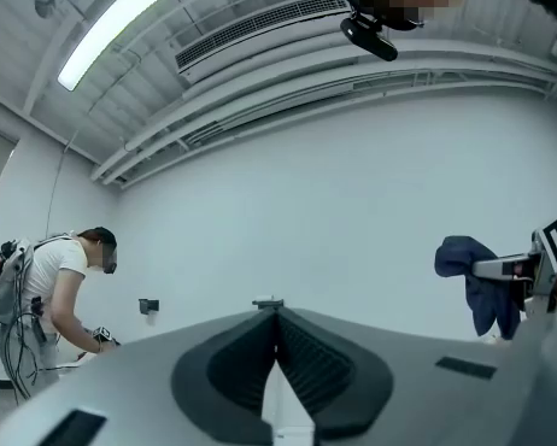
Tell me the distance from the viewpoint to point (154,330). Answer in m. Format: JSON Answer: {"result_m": 1.23}
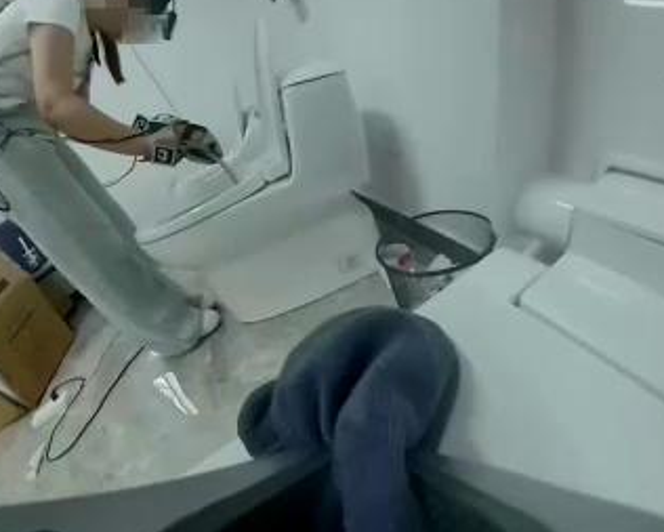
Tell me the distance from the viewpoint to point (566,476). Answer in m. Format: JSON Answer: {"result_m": 0.08}
